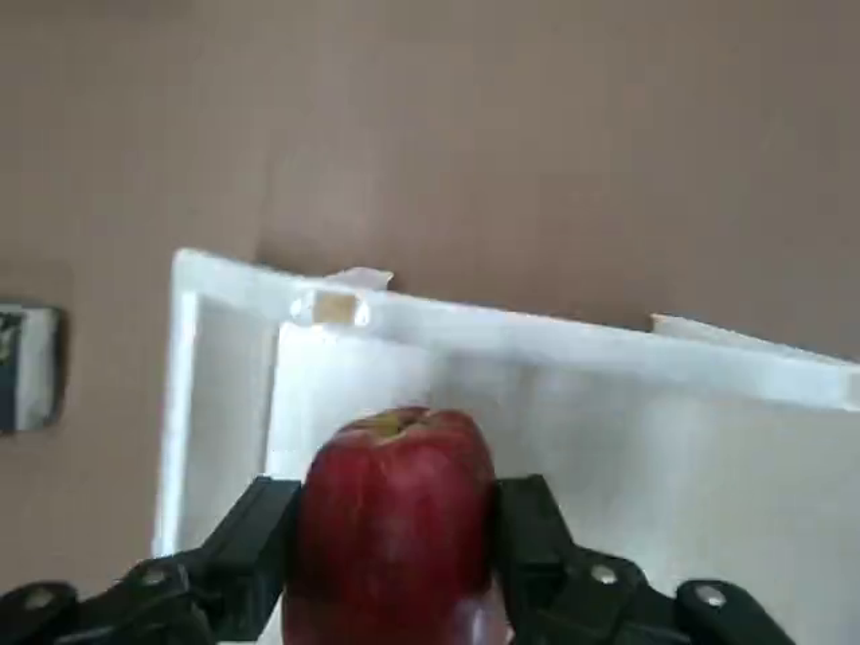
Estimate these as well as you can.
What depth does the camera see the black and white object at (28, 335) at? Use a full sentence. The camera sees the black and white object at (28, 335) at a depth of 215 mm.
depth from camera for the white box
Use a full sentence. The camera depth at the white box is 244 mm.
